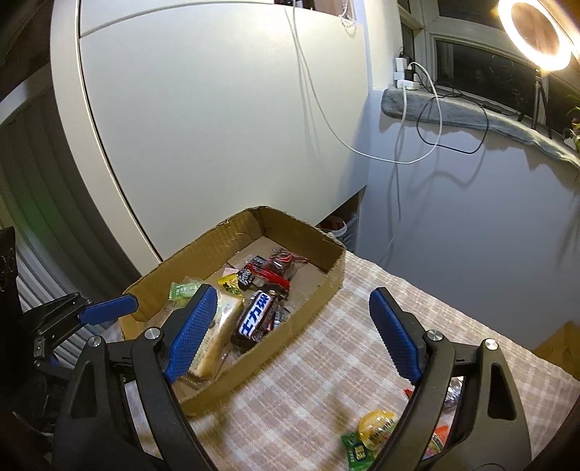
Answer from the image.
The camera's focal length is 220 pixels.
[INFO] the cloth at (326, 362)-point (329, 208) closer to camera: the cloth at (326, 362)
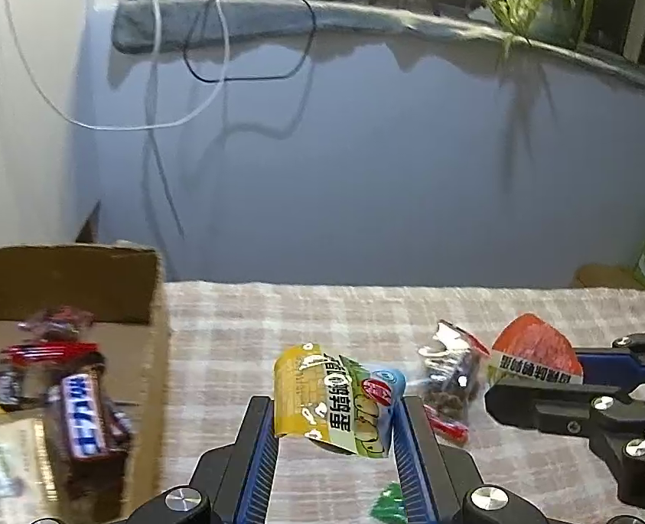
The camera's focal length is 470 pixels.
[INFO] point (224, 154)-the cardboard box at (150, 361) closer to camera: the cardboard box at (150, 361)
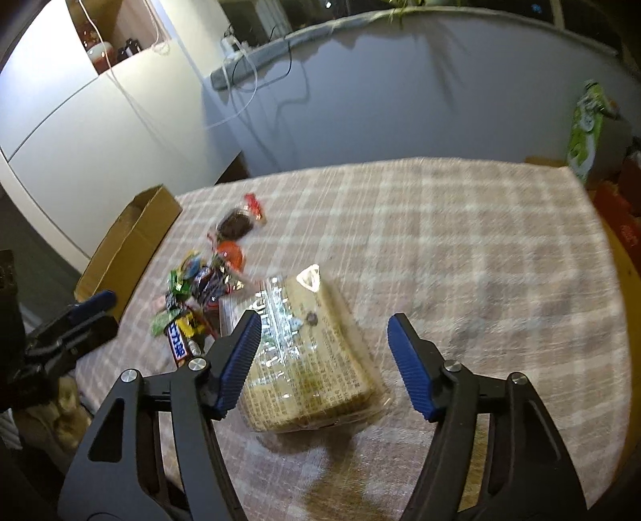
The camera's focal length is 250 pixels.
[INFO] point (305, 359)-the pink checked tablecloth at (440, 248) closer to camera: point (305, 359)
